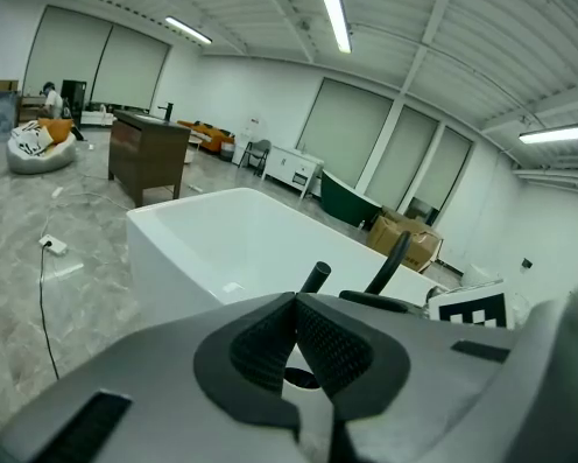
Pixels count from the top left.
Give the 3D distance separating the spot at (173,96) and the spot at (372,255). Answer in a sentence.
They're about 6.61 m apart.

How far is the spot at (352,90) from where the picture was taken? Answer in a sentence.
The depth is 2.87 m.

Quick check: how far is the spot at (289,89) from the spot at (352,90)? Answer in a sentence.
I get 1.42 m.

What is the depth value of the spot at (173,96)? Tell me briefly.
Roughly 3.94 m.

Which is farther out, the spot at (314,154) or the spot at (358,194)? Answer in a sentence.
It's the spot at (314,154).

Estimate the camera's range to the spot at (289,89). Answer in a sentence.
Its depth is about 3.24 m.

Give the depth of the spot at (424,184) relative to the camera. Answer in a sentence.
It's roughly 2.98 m from the lens.

